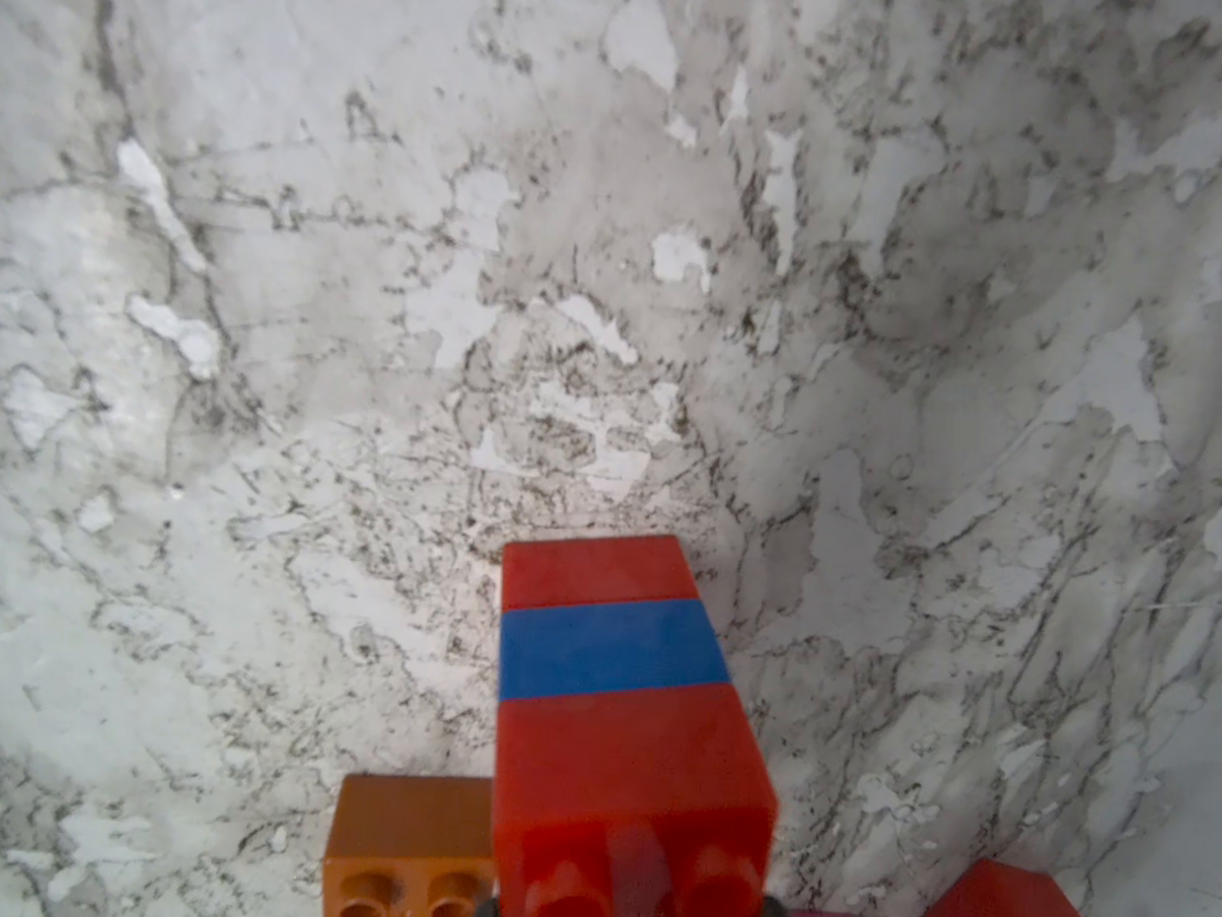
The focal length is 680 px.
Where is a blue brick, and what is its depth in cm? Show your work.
Location: (609, 649)
Edges: (500, 657), (717, 639)
Size in pixels = sqrt((717 - 500)**2 + (657 - 639)**2) = 218 px
True size ~ 3.1 cm
Distance from the camera = focal length * true size / size in pixels = 680 * 3.1 / 218 = 9.7 cm
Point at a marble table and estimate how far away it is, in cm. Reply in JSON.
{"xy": [155, 385], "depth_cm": 9.8}
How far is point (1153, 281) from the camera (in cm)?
11.7
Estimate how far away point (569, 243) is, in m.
0.10
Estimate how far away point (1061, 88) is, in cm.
10.0
